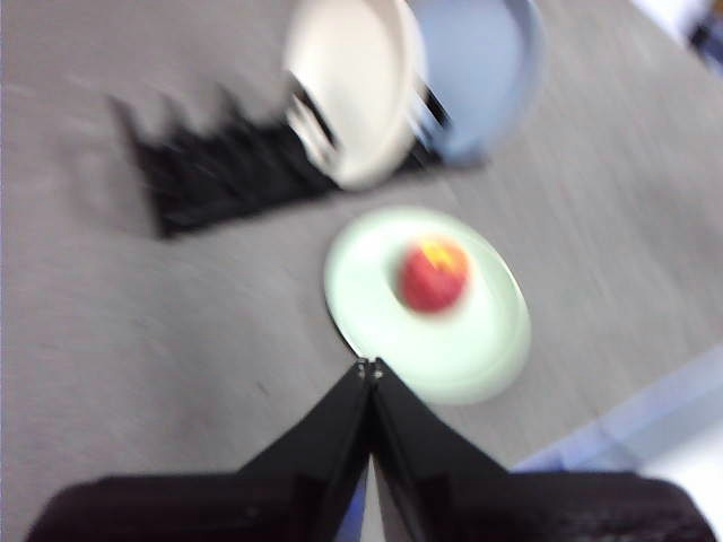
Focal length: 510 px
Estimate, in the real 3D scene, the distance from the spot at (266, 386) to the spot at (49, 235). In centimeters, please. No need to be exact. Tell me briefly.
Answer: Looks like 26 centimetres.
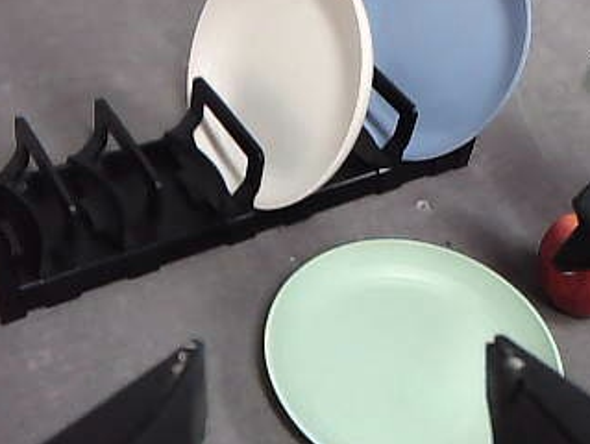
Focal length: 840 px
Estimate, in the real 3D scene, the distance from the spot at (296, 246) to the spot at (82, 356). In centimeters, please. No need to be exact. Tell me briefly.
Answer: Looks like 18 centimetres.
